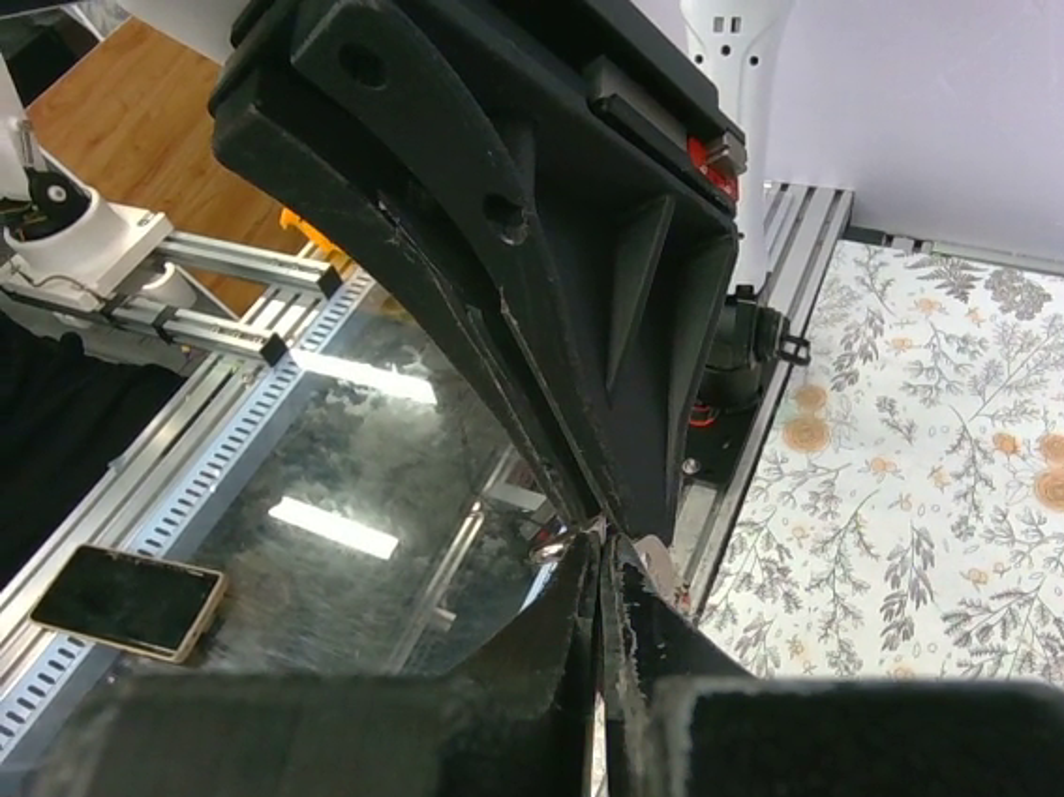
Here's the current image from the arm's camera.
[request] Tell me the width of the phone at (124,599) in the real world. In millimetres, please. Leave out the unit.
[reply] 84
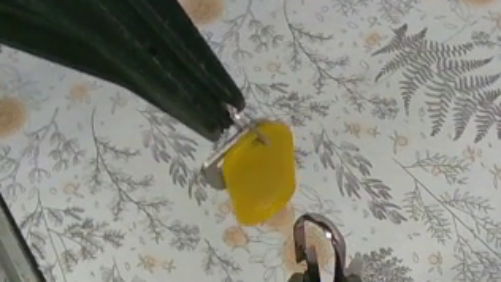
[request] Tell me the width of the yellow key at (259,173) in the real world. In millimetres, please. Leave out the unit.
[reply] 24
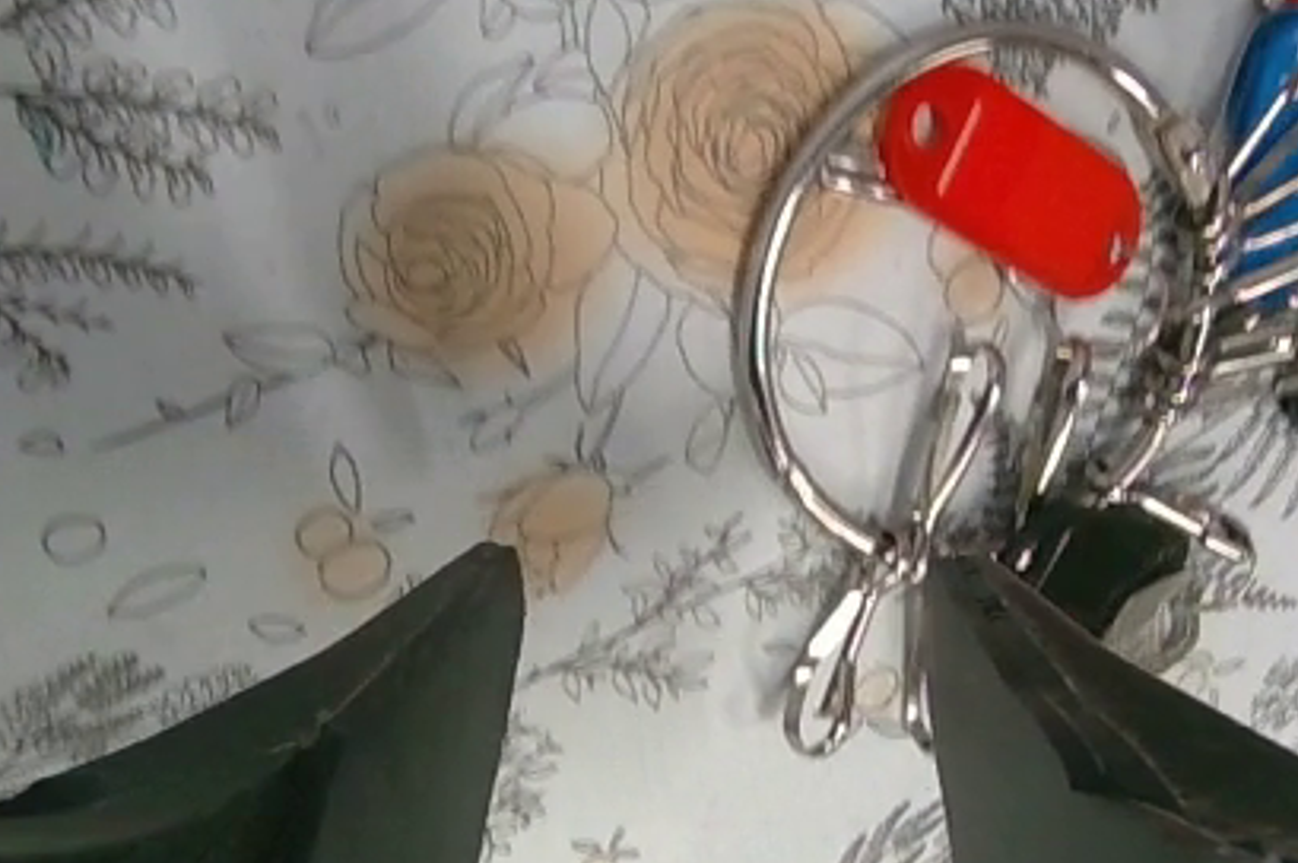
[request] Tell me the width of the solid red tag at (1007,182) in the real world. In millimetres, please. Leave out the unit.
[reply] 23
